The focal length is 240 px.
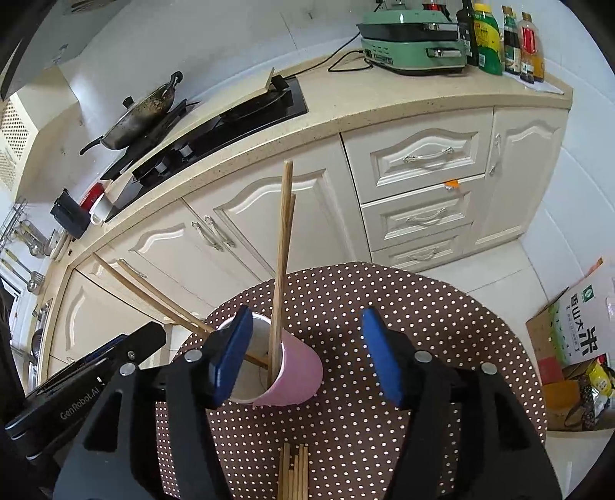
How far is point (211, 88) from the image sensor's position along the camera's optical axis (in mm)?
746

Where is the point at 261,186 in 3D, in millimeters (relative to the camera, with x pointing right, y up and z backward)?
(-104, 147, -523)

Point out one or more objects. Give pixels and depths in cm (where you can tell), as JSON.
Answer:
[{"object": "green appliance", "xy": [411, 49]}, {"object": "wok", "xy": [142, 115], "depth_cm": 48.9}, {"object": "cardboard box", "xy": [568, 345]}, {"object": "cup", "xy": [296, 372], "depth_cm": 18.1}]

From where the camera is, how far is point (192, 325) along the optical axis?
7.03 inches

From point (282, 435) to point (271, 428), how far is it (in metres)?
0.017

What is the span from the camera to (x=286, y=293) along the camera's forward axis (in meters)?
0.324

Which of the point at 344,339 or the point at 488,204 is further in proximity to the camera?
the point at 488,204

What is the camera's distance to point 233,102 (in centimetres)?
45.9

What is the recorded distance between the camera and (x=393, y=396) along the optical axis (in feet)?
0.211

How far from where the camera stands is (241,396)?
6.65 inches

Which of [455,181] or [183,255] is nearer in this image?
[455,181]

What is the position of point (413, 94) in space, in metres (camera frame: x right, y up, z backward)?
(0.222, 0.326, -0.378)

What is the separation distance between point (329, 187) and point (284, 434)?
0.497m

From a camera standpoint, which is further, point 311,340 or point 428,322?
point 311,340

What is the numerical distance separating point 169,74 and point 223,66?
239mm

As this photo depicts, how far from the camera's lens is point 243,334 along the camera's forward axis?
97mm

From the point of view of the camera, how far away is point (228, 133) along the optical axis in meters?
0.523

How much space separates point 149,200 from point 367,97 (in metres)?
0.579
